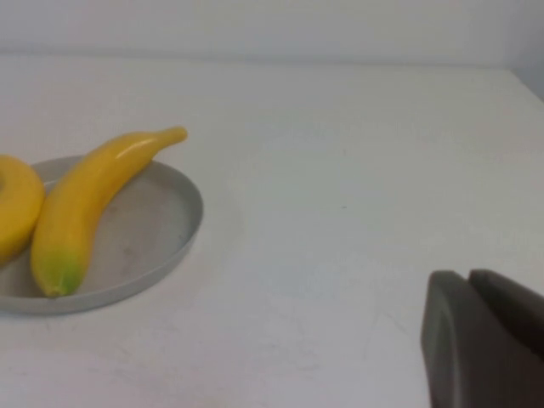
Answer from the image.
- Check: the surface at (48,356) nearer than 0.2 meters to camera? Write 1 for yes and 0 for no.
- 0
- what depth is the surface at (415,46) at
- I'd estimate 0.732 meters.
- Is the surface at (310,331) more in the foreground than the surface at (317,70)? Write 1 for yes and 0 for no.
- 1
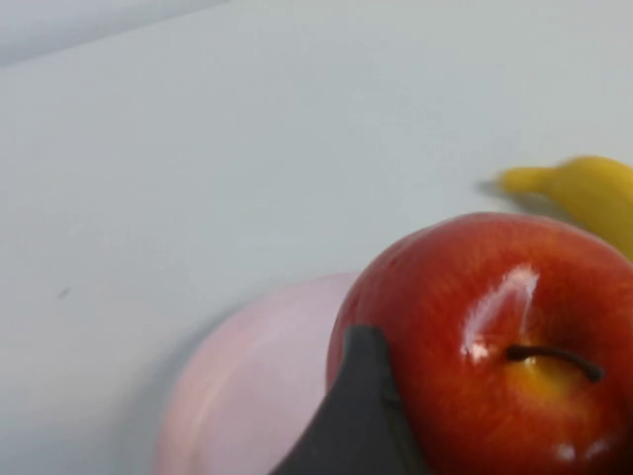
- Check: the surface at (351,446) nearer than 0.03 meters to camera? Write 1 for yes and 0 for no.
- 0
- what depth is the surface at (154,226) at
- I'd estimate 0.368 meters.
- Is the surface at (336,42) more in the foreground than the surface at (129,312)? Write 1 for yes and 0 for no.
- 0
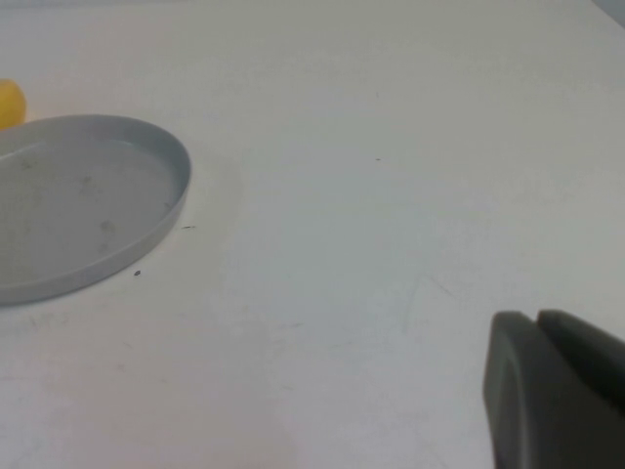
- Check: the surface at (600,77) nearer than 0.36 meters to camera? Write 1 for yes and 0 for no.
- 0
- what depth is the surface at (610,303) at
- I'd estimate 0.315 meters.
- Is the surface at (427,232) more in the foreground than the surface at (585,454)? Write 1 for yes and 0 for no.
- 0
